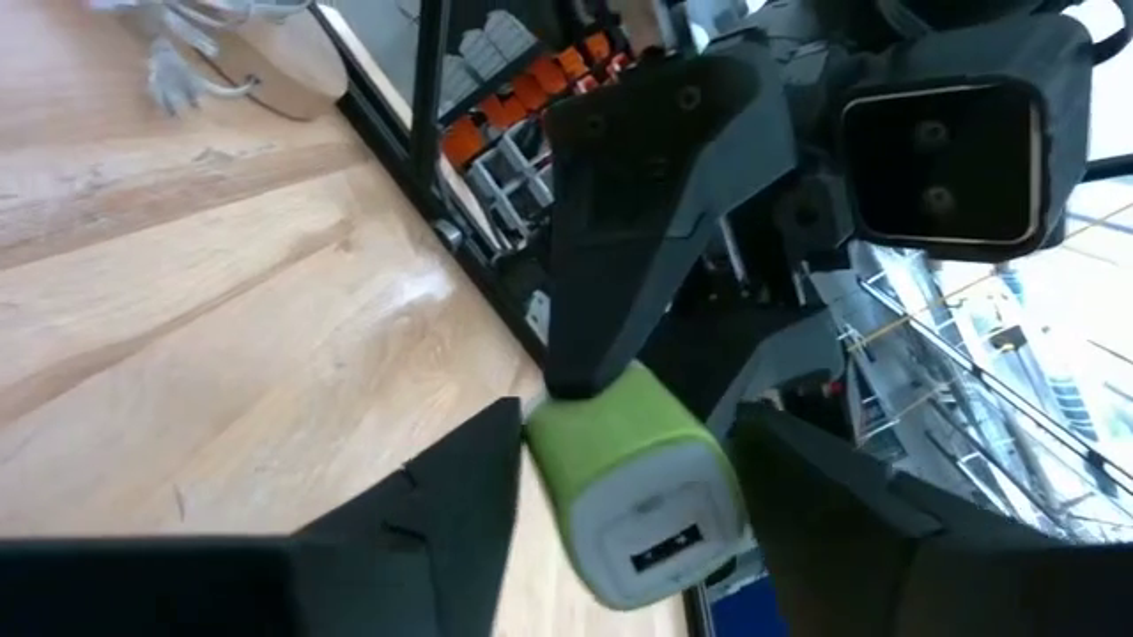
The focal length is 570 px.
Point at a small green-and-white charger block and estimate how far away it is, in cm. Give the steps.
Pixel: (631, 460)
Opposite edges: (599, 396), (684, 589)
Apparent size = sqrt((684 - 599)**2 + (589 - 396)**2) = 211 px
Real size ~ 3.4 cm
Depth = focal length * real size / apparent size = 570 * 3.4 / 211 = 9.2 cm
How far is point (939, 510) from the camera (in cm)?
6.3
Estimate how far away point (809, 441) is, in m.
0.08
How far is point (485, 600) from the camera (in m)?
0.08
